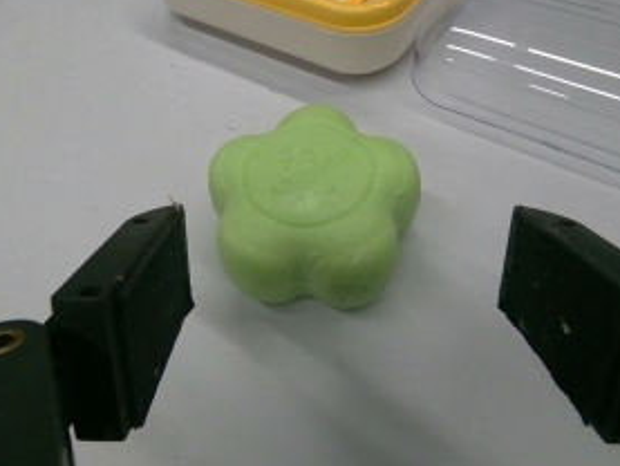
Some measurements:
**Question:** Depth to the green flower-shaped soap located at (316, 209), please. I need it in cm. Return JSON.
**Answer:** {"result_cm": 13.1}

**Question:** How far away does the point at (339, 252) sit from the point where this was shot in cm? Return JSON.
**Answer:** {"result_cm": 12.7}

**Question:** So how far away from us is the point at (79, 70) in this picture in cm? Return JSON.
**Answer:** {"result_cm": 22.8}

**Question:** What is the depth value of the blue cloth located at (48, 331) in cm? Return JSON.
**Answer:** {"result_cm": null}

